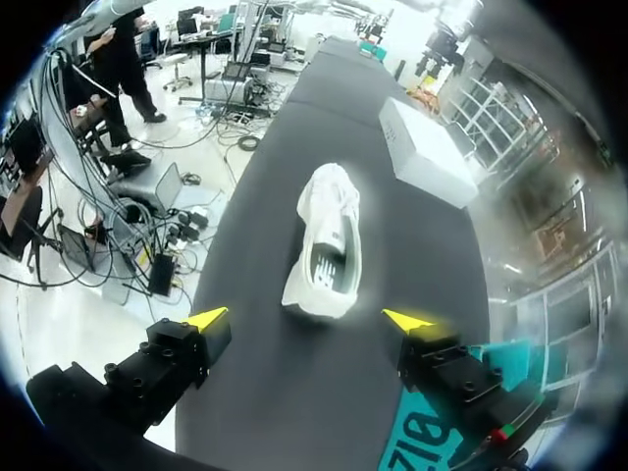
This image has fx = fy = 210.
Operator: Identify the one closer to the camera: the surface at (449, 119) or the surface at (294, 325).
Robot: the surface at (294, 325)
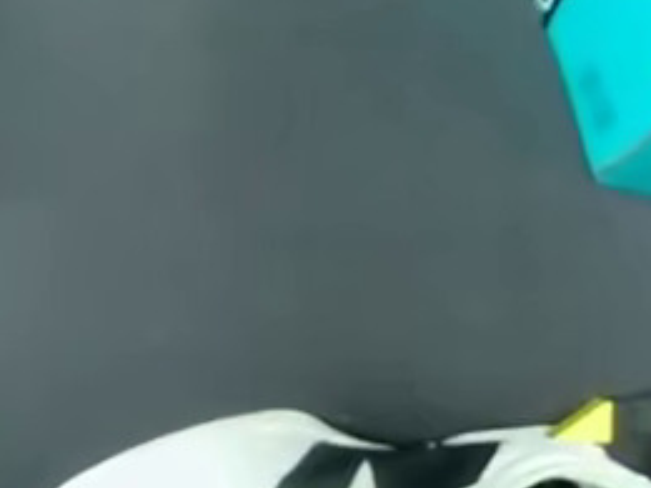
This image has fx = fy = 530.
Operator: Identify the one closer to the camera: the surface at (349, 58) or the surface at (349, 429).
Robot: the surface at (349, 429)
